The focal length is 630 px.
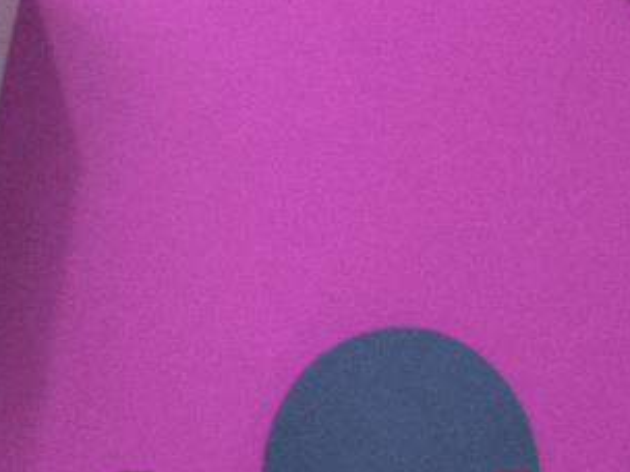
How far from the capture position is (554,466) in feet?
0.65

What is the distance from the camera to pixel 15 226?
0.17m

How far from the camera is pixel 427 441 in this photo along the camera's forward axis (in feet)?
0.60

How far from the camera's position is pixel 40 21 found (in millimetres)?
186

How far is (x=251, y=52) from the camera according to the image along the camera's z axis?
0.20m

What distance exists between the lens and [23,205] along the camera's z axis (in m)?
0.17

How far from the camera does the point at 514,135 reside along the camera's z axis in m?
0.23

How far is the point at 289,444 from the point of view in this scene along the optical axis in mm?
171
